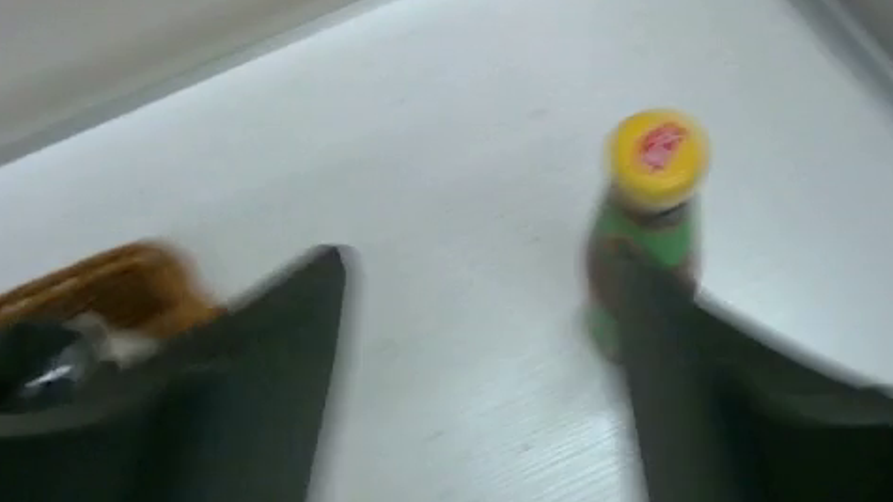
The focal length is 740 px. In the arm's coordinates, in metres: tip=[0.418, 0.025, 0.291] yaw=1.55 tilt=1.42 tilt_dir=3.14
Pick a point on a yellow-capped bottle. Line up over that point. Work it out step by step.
Yellow-capped bottle: pixel (658, 153)
Going straight down, the gripper lands at: (561, 471)
Error right in the picture ~ 0.049 m
Error up in the picture ~ 0.070 m
Picture right, in the arm's axes = (cos(yaw), sin(yaw)) = (cos(1.55), sin(1.55)) = (0.021, 1.000)
Picture up, in the arm's axes = (-sin(yaw), cos(yaw)) = (-1.000, 0.021)
Move = error right * picture right + error up * picture up = 0.049 * (0.021, 1.000) + 0.070 * (-1.000, 0.021) = (-0.069, 0.050) m
Target = tip + move = (0.418, 0.025) + (-0.069, 0.050) = (0.349, 0.075) m
Distance to move = sqrt((-0.069)**2 + 0.050**2) = 0.085 m
Lined up already (within 0.02 m)? 0.085 >= 0.02, so no
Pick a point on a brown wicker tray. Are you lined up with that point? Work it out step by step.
Brown wicker tray: pixel (136, 284)
Going straight down, the gripper lands at: (561, 471)
Error right in the picture ~ -0.228 m
Error up in the picture ~ 0.094 m
Picture right, in the arm's axes = (cos(yaw), sin(yaw)) = (cos(1.55), sin(1.55)) = (0.021, 1.000)
Picture up, in the arm's axes = (-sin(yaw), cos(yaw)) = (-1.000, 0.021)
Move = error right * picture right + error up * picture up = -0.228 * (0.021, 1.000) + 0.094 * (-1.000, 0.021) = (-0.099, -0.226) m
Target = tip + move = (0.418, 0.025) + (-0.099, -0.226) = (0.319, -0.201) m
Distance to move = sqrt((-0.099)**2 + (-0.226)**2) = 0.247 m
Lined up (within 0.02 m)? 0.247 >= 0.02, so no
